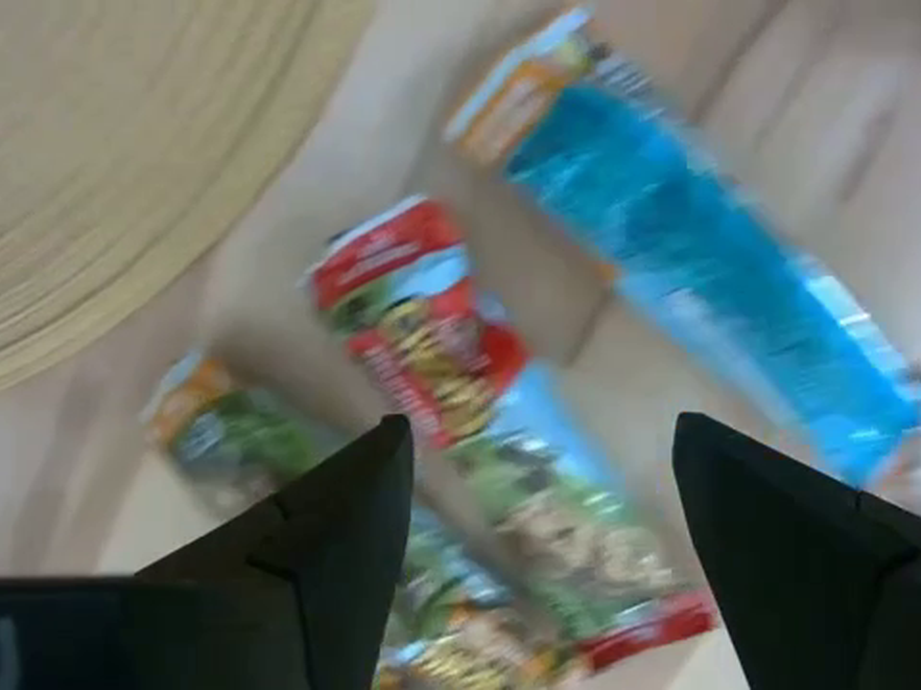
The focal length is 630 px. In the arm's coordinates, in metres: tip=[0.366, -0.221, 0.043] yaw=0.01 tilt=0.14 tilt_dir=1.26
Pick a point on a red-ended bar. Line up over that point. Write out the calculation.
Red-ended bar: at (448, 386)
Going straight down, the gripper lands at: (539, 392)
Gap right in the image ≈ -0.020 m
Gap up in the image ≈ 0.003 m
Image right, in the arm's axes = (cos(yaw), sin(yaw)) = (cos(0.01), sin(0.01)) = (1.000, 0.010)
Image up, in the arm's axes = (-sin(yaw), cos(yaw)) = (-0.010, 1.000)
Move = gap right * image right + gap up * image up = -0.020 * (1.000, 0.010) + 0.003 * (-0.010, 1.000) = (-0.020, 0.003) m
Goal = tip + move = (0.366, -0.221) + (-0.020, 0.003) = (0.346, -0.218) m
Length of the move = sqrt((-0.020)^2 + 0.003^2) = 0.02022 m
Already lined up (within 0.02 m)? 0.02022 >= 0.02, so no
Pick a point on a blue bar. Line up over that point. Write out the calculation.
Blue bar: at (714, 317)
Going straight down, the gripper lands at: (539, 392)
Gap right in the image ≈ 0.036 m
Gap up in the image ≈ 0.018 m
Image right, in the arm's axes = (cos(yaw), sin(yaw)) = (cos(0.01), sin(0.01)) = (1.000, 0.010)
Image up, in the arm's axes = (-sin(yaw), cos(yaw)) = (-0.010, 1.000)
Move = gap right * image right + gap up * image up = 0.036 * (1.000, 0.010) + 0.018 * (-0.010, 1.000) = (0.036, 0.018) m
Goal = tip + move = (0.366, -0.221) + (0.036, 0.018) = (0.402, -0.203) m
Length of the move = sqrt(0.036^2 + 0.018^2) = 0.040 m
Already lined up (within 0.02 m)? 0.040 >= 0.02, so no
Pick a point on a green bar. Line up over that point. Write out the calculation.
Green bar: at (244, 441)
Going straight down, the gripper lands at: (539, 392)
Gap right in the image ≈ -0.064 m
Gap up in the image ≈ -0.009 m
Image right, in the arm's axes = (cos(yaw), sin(yaw)) = (cos(0.01), sin(0.01)) = (1.000, 0.010)
Image up, in the arm's axes = (-sin(yaw), cos(yaw)) = (-0.010, 1.000)
Move = gap right * image right + gap up * image up = -0.064 * (1.000, 0.010) + (-0.009) * (-0.010, 1.000) = (-0.064, -0.010) m
Goal = tip + move = (0.366, -0.221) + (-0.064, -0.010) = (0.302, -0.231) m
Length of the move = sqrt((-0.064)^2 + (-0.010)^2) = 0.065 m
Already lined up (within 0.02 m)? 0.065 >= 0.02, so no
